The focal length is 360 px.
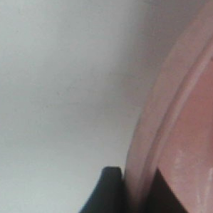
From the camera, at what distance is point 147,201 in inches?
3.67

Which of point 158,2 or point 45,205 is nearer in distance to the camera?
point 158,2

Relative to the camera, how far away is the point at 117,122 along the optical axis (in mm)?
180

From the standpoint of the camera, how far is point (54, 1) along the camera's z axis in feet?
0.516

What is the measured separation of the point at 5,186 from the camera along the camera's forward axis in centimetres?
17.9

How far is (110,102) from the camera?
17.6 cm

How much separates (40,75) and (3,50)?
0.063 feet

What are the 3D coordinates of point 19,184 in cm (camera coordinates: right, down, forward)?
(-4.3, 3.8, 18.0)

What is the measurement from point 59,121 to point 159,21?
6.8 cm

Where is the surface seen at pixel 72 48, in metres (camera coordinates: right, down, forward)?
(-0.015, -0.027, 0.165)

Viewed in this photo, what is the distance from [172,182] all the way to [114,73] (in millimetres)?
73

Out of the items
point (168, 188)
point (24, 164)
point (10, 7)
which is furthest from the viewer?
point (24, 164)

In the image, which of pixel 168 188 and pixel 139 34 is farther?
pixel 139 34

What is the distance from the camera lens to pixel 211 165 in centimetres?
12.0

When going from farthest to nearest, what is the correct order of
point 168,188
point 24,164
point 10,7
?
point 24,164
point 10,7
point 168,188

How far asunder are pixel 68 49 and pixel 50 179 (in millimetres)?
67

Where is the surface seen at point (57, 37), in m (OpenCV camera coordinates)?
(-0.022, -0.031, 0.162)

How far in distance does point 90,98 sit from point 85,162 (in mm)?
34

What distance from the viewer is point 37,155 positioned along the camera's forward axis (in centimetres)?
17.8

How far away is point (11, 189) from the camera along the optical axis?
18.0cm

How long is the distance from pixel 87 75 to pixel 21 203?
0.073 meters

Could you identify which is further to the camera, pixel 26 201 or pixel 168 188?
pixel 26 201

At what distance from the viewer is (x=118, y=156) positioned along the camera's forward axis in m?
0.186
